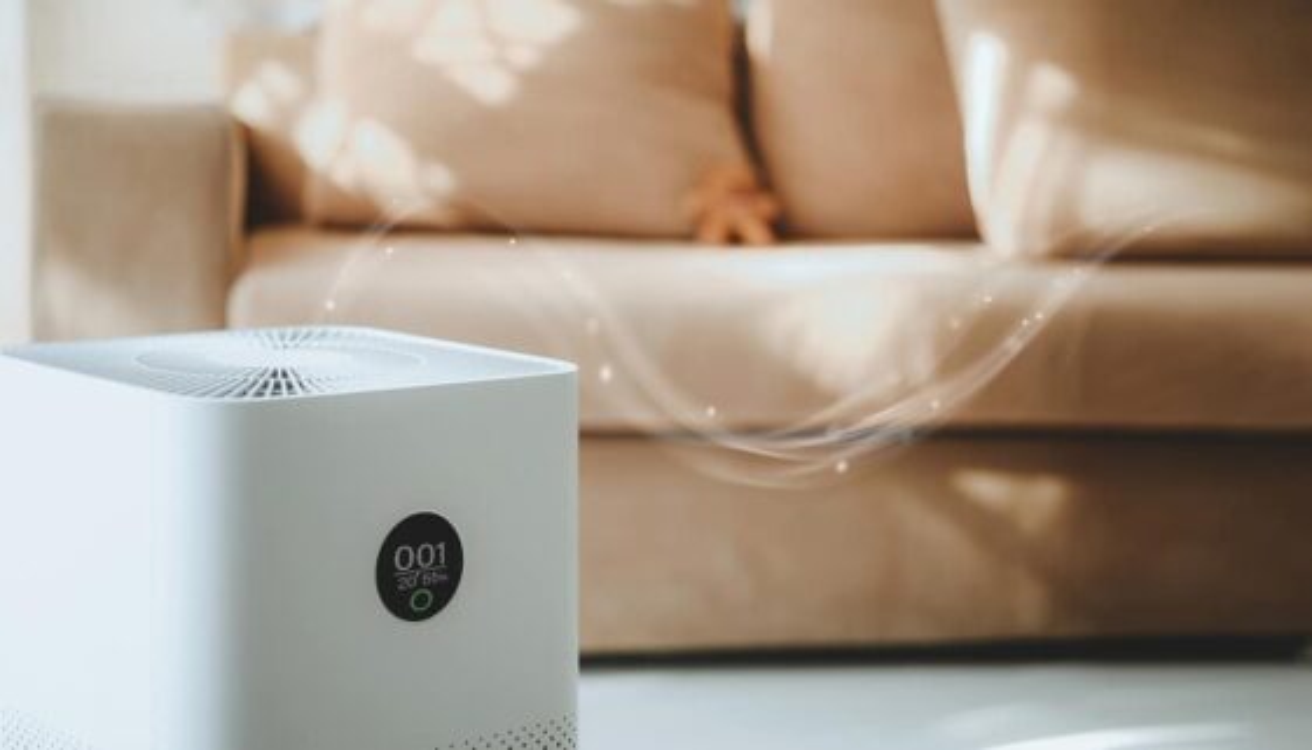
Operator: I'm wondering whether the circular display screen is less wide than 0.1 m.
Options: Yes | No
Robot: Yes
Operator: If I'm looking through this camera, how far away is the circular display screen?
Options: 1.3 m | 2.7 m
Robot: 1.3 m
